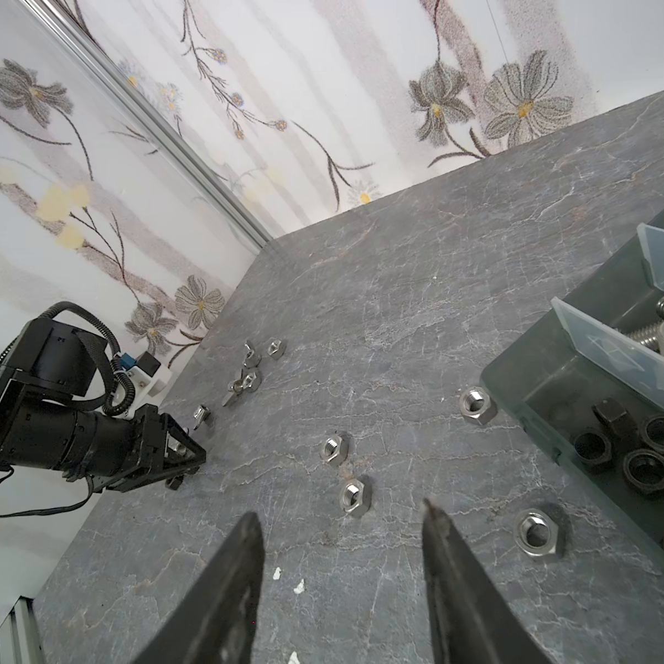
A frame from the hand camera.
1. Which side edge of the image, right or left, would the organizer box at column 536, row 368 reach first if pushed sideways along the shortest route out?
right
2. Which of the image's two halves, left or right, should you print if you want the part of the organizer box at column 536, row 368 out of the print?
left
